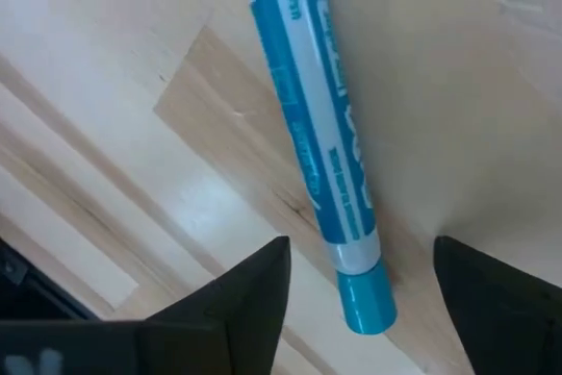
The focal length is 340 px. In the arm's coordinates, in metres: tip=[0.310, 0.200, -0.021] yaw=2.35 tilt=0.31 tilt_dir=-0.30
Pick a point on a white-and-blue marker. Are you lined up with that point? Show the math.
White-and-blue marker: pixel (323, 156)
Spot straight below the gripper: (364, 246)
Error right in the picture ≈ -0.008 m
Error up in the picture ≈ 0.037 m
Picture right, in the arm's axes = (cos(yaw), sin(yaw)) = (cos(2.35), sin(2.35)) = (-0.703, 0.711)
Picture up, in the arm's axes = (-sin(yaw), cos(yaw)) = (-0.711, -0.703)
Move = error right × picture right + error up × picture up = -0.008 × (-0.703, 0.711) + 0.037 × (-0.711, -0.703) = (-0.021, -0.032) m
Goal = tip + move = (0.310, 0.200) + (-0.021, -0.032) = (0.289, 0.168) m
Distance to move = √((-0.021)² + (-0.032)²) = 0.038 m
Lined up (within 0.02 m)? 0.038 ≥ 0.02, so no
